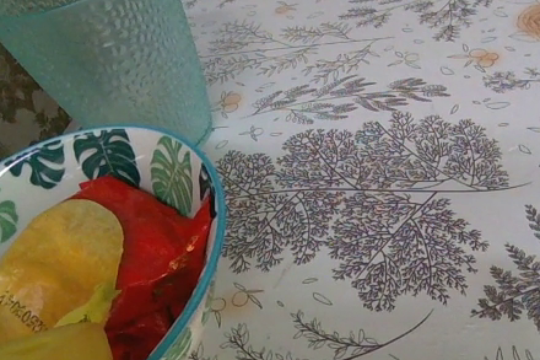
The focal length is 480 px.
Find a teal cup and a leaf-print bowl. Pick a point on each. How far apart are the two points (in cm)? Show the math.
Teal cup: pixel (101, 32), depth ≈ 18.2 cm
Leaf-print bowl: pixel (209, 229), depth ≈ 15.0 cm
Difference across the image ≈ 8.7 cm
Depth difference = 18.2 - 15.0 = 3.2 cm
Straight-line distance = √(difference across the image² + depth difference²) = √(8.7² + 3.2²) = 9.3 cm
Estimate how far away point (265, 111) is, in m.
0.27
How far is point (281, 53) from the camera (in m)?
0.30
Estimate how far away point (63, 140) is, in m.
0.19
